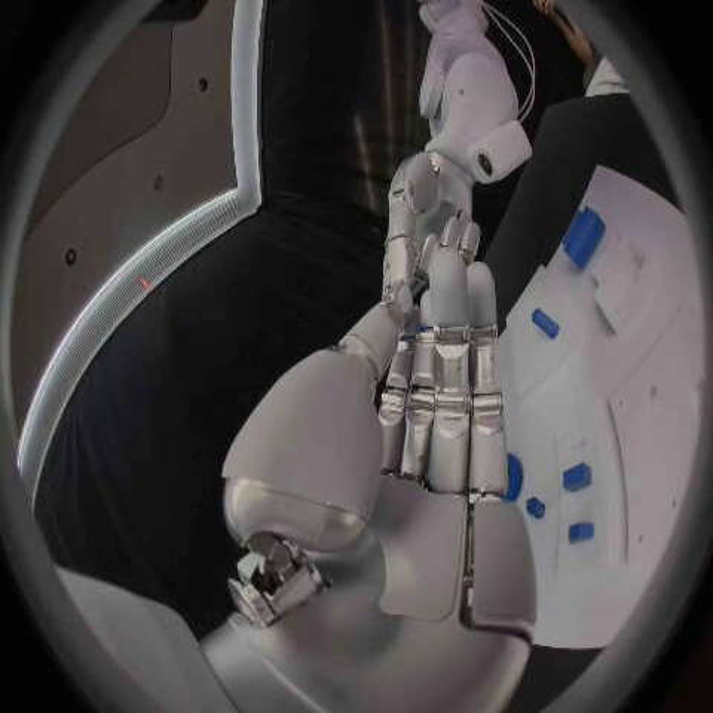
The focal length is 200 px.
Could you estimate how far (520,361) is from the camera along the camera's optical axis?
242mm

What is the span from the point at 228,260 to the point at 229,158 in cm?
75.1

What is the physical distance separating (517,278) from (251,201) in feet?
6.724

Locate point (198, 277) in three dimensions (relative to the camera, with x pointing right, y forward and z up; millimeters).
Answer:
(-1110, 1100, 441)

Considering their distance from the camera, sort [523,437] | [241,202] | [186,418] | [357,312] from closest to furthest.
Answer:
1. [523,437]
2. [186,418]
3. [357,312]
4. [241,202]

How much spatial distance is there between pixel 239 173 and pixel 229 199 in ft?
0.682

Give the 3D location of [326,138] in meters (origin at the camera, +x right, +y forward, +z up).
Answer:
(-0.210, 1.056, 1.193)

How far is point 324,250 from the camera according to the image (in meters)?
1.345

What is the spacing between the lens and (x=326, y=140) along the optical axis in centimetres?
106.4

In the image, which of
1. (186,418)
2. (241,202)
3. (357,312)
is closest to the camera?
(186,418)

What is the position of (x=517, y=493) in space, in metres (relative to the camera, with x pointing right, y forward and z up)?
(0.192, 0.167, -0.132)

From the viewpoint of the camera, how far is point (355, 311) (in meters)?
1.072

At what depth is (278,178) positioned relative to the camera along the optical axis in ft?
4.649

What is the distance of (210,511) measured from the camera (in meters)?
0.461

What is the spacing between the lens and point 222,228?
138.1 cm

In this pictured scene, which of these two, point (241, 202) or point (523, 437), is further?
point (241, 202)

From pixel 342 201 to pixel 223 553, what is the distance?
172.6cm

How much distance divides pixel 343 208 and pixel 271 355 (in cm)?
107.3

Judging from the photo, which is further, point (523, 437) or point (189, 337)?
point (189, 337)

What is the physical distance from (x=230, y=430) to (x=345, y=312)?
28.32 inches

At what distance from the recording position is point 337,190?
1.298m

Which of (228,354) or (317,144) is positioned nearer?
(228,354)

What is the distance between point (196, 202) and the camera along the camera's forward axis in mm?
1091
